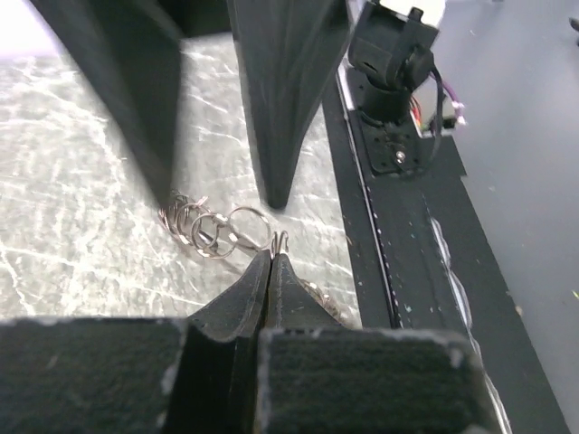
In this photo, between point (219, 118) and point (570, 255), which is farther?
point (219, 118)

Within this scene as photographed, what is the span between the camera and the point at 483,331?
33.9 cm

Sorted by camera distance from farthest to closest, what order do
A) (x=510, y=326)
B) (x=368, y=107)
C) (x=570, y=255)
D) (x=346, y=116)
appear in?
(x=346, y=116) → (x=368, y=107) → (x=570, y=255) → (x=510, y=326)

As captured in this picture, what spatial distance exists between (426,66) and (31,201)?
509 mm

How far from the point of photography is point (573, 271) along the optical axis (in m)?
0.36

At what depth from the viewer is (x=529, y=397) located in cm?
31.0

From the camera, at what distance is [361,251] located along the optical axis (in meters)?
0.40

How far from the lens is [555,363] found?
1.057ft

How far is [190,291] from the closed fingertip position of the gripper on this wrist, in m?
0.26

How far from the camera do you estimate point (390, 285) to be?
372 millimetres

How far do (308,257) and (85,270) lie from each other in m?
0.26

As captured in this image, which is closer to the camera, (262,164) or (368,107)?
(262,164)

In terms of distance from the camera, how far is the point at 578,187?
411mm

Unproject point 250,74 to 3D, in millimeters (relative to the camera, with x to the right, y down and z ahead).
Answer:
(-10, -39, 95)

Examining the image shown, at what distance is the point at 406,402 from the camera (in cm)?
2.9

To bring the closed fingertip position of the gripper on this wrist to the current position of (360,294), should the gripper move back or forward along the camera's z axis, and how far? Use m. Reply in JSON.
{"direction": "forward", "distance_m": 0.223}

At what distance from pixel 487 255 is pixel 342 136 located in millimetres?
232

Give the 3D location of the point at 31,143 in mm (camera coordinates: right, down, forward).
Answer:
(-374, -111, 509)

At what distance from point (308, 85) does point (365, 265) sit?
0.943 feet

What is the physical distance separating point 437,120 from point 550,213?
0.17m

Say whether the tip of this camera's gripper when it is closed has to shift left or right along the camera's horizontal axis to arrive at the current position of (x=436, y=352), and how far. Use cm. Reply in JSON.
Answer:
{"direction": "right", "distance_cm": 1.9}

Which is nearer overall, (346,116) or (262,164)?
(262,164)

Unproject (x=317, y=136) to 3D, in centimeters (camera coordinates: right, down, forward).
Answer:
(3.9, -11.3, 48.0)

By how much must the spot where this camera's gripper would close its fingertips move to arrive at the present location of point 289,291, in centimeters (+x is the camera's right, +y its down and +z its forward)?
(0.6, 0.3, -5.0)

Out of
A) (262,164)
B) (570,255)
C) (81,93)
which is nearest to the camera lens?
(262,164)

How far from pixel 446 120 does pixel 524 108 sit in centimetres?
11.0

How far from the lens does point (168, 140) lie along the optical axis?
12.3 centimetres
